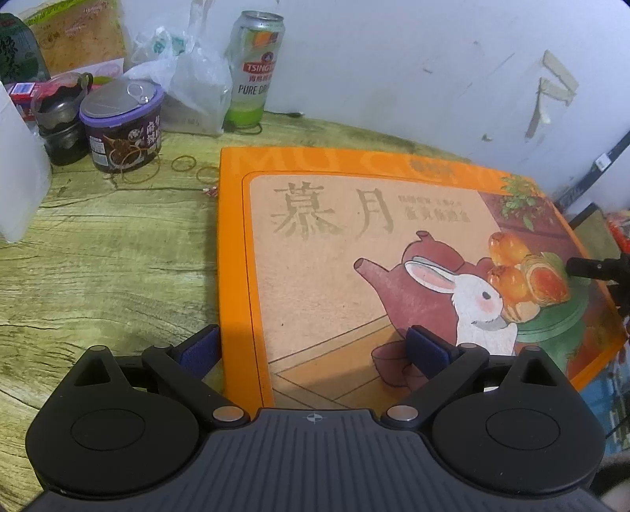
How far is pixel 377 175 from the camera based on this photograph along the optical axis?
223 millimetres

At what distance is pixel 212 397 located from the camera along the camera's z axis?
7.0 cm

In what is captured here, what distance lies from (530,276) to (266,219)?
20.8cm

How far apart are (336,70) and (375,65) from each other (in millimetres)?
60

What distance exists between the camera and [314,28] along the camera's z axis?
31.3cm

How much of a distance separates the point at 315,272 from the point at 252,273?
0.113ft

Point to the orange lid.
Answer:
(365, 271)

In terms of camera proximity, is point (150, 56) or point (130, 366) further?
point (150, 56)

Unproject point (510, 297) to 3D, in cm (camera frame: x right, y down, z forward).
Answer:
(14.1, 2.7, 17.9)

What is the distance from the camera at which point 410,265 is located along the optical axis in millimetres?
179

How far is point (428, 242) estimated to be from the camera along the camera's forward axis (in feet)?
0.63

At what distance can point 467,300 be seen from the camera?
6.77 inches

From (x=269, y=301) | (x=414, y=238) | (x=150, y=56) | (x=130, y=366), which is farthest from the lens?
(x=150, y=56)

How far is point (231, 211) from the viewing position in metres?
0.18

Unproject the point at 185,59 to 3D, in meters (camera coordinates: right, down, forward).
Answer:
(-0.139, -0.215, 0.240)

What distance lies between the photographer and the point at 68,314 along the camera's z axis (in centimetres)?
18.6

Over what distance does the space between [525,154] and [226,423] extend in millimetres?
796

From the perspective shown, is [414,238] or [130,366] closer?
[130,366]
